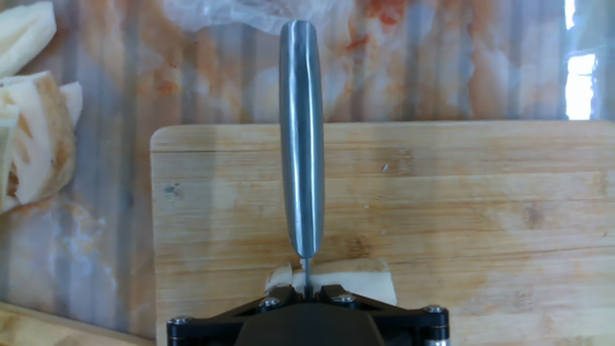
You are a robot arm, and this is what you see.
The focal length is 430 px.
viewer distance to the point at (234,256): 29.4 cm
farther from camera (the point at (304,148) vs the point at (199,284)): The point at (199,284)
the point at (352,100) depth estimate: 31.8 cm
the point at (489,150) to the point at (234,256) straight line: 19.4 cm
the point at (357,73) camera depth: 31.8 cm
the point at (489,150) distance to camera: 31.2 cm
